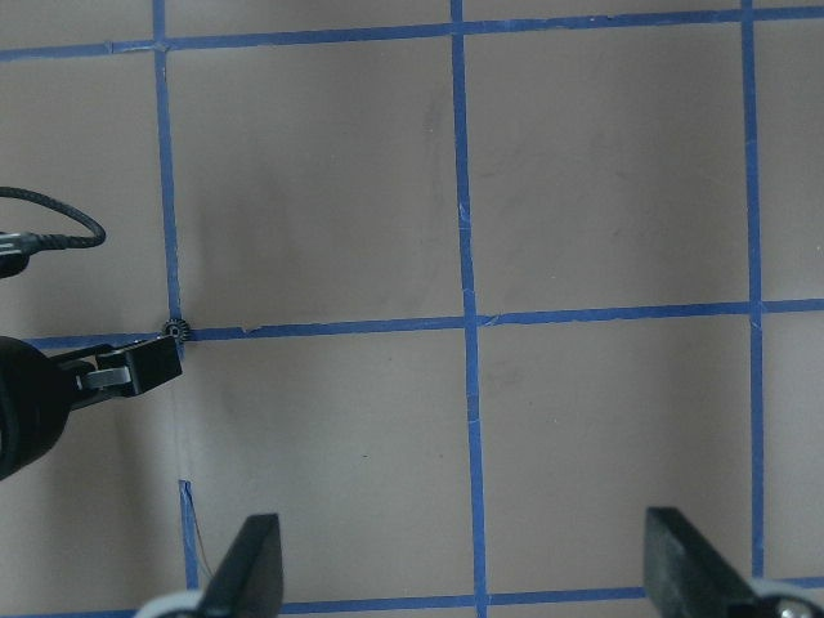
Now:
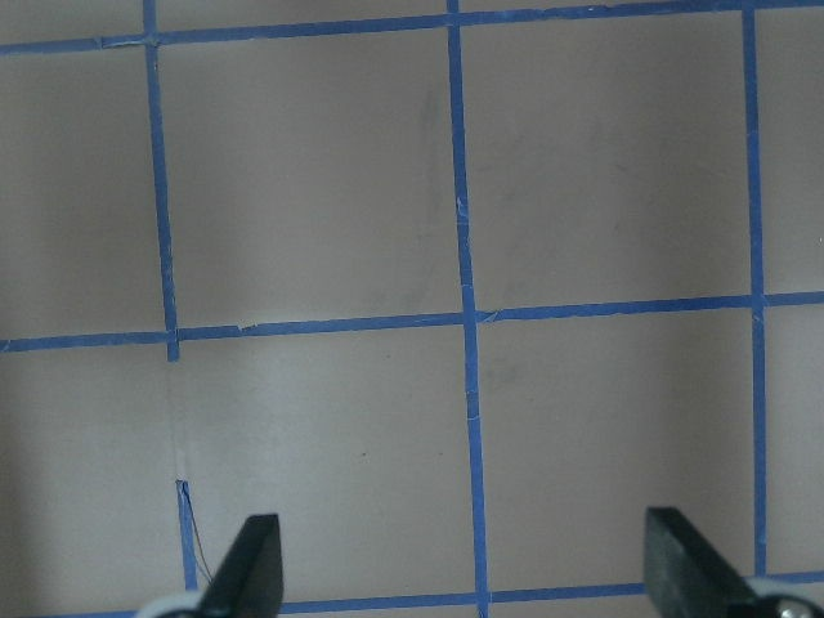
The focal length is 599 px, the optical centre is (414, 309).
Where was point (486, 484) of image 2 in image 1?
[485, 487]
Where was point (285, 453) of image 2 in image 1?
[286, 454]
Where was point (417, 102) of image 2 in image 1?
[421, 109]
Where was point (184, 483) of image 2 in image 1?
[187, 483]
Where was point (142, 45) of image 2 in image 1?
[151, 51]
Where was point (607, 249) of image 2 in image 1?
[606, 255]
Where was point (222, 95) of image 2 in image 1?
[229, 101]
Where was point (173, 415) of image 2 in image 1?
[176, 415]
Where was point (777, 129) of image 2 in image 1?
[775, 138]
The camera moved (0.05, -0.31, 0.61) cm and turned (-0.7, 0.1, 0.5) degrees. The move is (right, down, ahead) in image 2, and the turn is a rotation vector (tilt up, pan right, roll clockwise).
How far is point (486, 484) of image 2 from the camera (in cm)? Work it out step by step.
Same point in image 1: (485, 487)
Lens distortion: small
Corrected for the turn = (485, 487) rotated by (0.7, -0.1, -0.5) degrees = (485, 478)
Shift in y = 478 - 484 = -6 px, too small to triangulate
Estimated depth: about 50.5 cm
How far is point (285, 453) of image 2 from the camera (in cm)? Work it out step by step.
Same point in image 1: (286, 454)
Lens distortion: small
Corrected for the turn = (286, 454) rotated by (0.7, -0.1, -0.5) degrees = (287, 447)
Shift in y = 447 - 453 = -6 px, too small to triangulate
Estimated depth: about 50.3 cm
